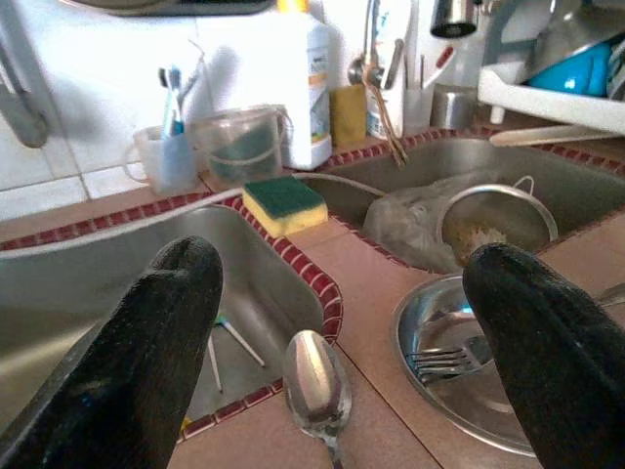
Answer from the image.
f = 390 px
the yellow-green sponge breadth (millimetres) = 82
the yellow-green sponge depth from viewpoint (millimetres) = 427
